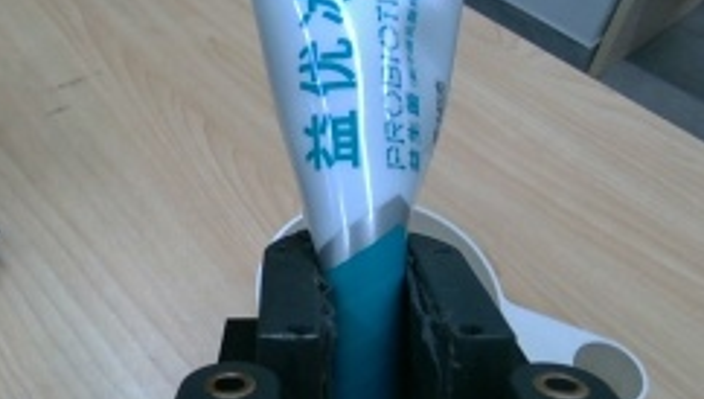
Q1. Point to the soft plastic toothpaste tube, then give the depth in mm.
A1. (370,85), 91 millimetres

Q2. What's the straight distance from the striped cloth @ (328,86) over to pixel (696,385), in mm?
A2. striped cloth not visible

Q3. Of pixel (647,91) and pixel (594,202), which lies nearer to the camera?
A3. pixel (594,202)

Q4. Locate the pale wooden table with one point.
A4. (123,115)

